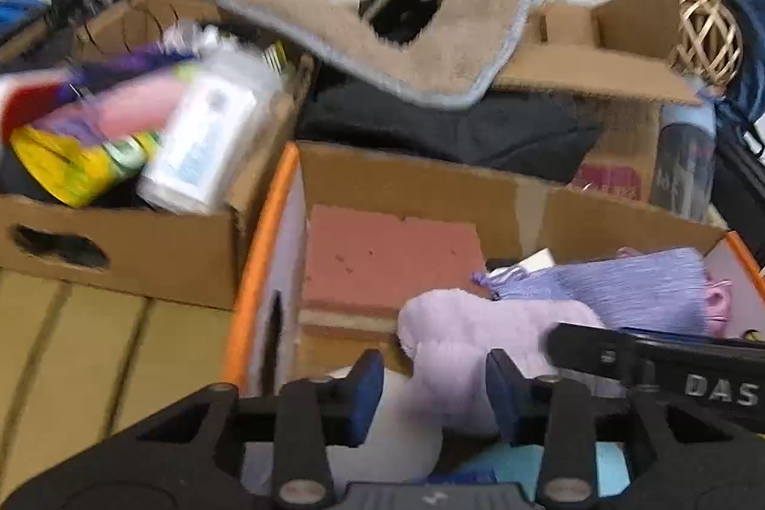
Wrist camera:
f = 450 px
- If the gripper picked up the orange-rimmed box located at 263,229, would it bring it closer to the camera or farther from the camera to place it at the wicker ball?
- Farther
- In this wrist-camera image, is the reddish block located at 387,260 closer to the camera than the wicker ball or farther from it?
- Closer
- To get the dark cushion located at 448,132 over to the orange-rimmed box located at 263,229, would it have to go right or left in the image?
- Left
